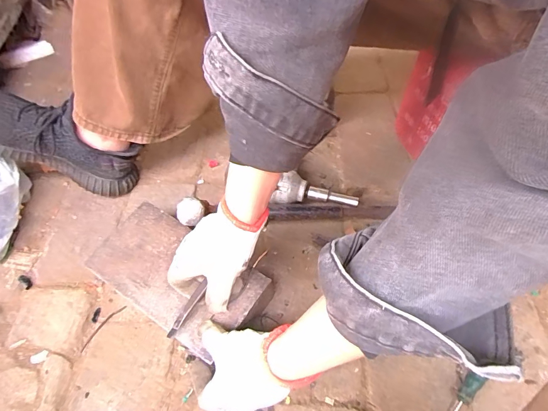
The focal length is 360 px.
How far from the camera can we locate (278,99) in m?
0.30

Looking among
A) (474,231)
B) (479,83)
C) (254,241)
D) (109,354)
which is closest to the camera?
(474,231)

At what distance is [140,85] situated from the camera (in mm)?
460

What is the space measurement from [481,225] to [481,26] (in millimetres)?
294

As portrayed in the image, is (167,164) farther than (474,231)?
Yes

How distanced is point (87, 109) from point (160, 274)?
242 mm

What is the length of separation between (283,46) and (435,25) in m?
0.17

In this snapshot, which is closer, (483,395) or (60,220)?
(483,395)

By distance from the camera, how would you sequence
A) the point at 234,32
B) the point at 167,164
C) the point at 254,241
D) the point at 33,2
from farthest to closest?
the point at 33,2 → the point at 167,164 → the point at 254,241 → the point at 234,32

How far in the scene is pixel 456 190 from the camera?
0.17 metres

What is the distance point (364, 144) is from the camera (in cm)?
64.9

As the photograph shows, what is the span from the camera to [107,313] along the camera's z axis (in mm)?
485

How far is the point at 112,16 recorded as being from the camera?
385 mm

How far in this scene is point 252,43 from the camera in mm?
290

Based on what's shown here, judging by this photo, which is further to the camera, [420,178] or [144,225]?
[144,225]

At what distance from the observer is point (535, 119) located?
0.449ft

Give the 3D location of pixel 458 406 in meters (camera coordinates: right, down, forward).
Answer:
(0.204, 0.222, 0.396)

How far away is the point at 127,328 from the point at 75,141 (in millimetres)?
275

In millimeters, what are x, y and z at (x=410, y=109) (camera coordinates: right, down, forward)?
(194, -138, 510)

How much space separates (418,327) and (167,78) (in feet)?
1.38

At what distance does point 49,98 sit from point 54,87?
3.5 cm

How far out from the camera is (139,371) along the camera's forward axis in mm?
442

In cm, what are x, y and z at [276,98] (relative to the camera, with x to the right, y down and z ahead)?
(0.2, -9.0, 30.2)
